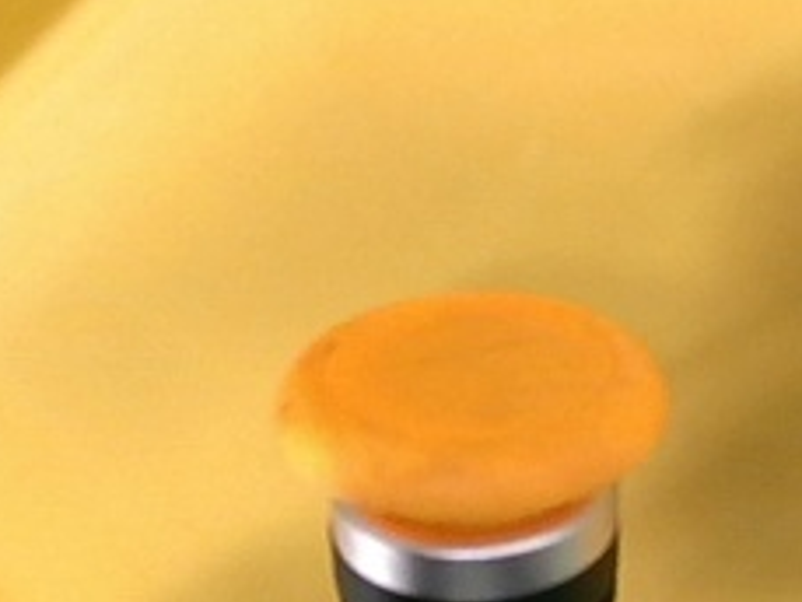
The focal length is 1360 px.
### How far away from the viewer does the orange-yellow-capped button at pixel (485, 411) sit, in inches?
4.9

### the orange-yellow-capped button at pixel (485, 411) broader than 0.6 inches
yes

